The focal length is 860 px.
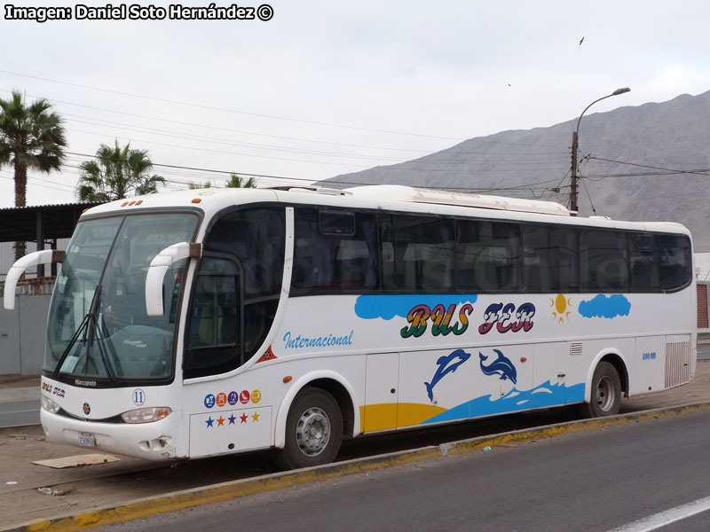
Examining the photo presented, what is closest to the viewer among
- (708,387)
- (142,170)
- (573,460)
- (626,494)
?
(626,494)

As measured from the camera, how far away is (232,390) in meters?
8.82

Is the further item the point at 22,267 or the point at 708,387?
the point at 708,387

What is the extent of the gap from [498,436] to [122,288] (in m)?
5.29

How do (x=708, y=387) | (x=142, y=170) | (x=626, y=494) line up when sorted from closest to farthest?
1. (x=626, y=494)
2. (x=708, y=387)
3. (x=142, y=170)

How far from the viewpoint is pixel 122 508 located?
7.35 meters

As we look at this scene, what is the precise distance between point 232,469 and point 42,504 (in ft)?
8.02

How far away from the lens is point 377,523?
7.38 meters

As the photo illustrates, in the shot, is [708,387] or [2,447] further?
[708,387]

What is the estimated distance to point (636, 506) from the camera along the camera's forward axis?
7891 millimetres

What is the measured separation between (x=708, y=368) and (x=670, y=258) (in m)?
9.74

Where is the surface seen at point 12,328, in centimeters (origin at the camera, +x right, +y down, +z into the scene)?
(-963, 176, 2434)

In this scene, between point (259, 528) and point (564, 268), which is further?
point (564, 268)

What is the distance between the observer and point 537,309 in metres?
12.6

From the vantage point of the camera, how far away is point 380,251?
10.6 metres

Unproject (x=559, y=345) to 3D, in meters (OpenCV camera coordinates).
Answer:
(3.09, 1.20, 13.06)

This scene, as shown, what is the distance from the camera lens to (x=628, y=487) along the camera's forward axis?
8.75 m

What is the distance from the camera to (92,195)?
3562 cm

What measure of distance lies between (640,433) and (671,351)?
10.7 feet

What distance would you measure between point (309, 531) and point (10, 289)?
4324 millimetres

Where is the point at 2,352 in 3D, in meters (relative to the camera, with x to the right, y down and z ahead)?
(-9.83, 2.41, 24.09)

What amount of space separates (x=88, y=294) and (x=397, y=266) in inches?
147

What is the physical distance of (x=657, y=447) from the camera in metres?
11.2
